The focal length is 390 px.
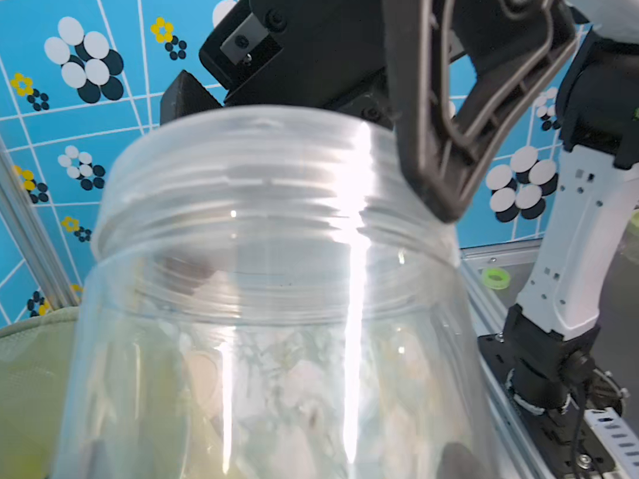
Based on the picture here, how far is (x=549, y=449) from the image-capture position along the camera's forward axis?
50.6 cm

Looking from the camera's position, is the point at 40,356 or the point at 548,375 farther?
the point at 548,375

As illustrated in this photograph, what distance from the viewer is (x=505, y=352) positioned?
2.039ft

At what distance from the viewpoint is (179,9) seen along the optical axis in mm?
546

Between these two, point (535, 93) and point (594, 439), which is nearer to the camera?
point (535, 93)

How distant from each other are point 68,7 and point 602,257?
711 millimetres

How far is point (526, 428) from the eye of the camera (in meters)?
0.536

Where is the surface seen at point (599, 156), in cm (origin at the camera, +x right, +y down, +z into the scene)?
(23.2, -6.5, 37.0)

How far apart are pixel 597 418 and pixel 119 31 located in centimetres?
80.3

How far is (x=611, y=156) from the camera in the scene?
360 mm

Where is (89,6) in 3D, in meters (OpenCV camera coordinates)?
(-0.330, -0.314, 0.522)

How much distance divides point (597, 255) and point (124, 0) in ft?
2.105

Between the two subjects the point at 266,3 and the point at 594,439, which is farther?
the point at 594,439

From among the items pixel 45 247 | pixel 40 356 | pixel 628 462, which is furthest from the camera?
pixel 45 247

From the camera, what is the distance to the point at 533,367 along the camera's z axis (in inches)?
19.88

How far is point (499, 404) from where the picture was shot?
0.566m

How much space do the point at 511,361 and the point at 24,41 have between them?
0.836 metres

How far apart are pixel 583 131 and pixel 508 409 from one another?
0.349 m

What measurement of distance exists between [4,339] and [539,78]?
15.85 inches

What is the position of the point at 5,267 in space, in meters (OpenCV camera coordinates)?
(-0.528, 0.043, 0.591)

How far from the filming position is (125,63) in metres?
0.567

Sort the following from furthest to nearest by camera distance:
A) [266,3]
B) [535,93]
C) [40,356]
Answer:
1. [40,356]
2. [266,3]
3. [535,93]

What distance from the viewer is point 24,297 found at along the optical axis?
627 mm
